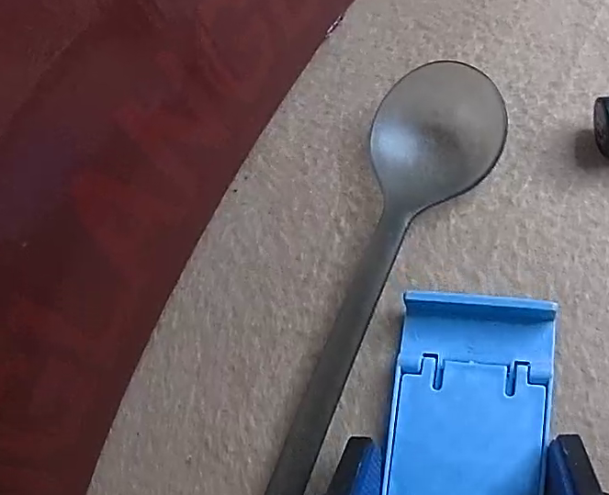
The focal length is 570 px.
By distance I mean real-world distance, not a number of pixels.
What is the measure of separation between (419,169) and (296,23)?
64mm

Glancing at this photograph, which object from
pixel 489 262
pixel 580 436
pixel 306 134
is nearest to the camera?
pixel 580 436

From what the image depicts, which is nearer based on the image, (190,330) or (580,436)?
(580,436)

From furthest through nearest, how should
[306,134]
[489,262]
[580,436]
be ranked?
[306,134] > [489,262] > [580,436]

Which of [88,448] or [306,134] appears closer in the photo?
[88,448]

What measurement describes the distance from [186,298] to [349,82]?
81 mm

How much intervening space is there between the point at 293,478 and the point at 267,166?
3.48 inches

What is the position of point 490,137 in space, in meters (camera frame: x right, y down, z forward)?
(0.047, -0.029, 0.140)

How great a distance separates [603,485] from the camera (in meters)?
0.106

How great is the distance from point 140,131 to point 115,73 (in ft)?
0.056

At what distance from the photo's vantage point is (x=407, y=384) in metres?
0.123

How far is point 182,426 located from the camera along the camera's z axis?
145 mm

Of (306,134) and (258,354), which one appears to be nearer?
(258,354)

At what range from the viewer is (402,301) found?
13.9 cm

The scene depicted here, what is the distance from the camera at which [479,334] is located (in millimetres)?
123

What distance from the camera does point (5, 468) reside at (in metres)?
0.117

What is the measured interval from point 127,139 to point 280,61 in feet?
0.199

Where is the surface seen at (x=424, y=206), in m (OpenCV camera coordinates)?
(0.031, -0.011, 0.144)

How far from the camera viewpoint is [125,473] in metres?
0.145

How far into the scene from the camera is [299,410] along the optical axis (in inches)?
5.33

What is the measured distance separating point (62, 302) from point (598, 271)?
13.0 centimetres

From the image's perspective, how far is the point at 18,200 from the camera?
106 mm

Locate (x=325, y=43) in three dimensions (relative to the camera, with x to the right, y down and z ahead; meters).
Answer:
(0.004, -0.068, 0.183)
